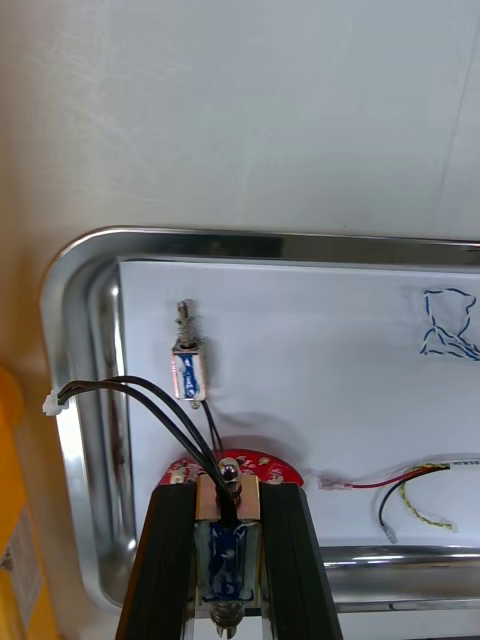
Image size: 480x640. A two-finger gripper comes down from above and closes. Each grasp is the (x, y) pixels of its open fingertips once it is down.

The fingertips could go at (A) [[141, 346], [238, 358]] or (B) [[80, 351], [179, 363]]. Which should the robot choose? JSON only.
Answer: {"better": "A", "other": "finger_hits_object"}

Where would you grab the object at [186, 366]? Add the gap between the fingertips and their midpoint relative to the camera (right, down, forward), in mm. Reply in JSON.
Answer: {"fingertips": [[151, 347], [225, 345]], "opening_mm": 39, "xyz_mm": [-22, 19, 207]}

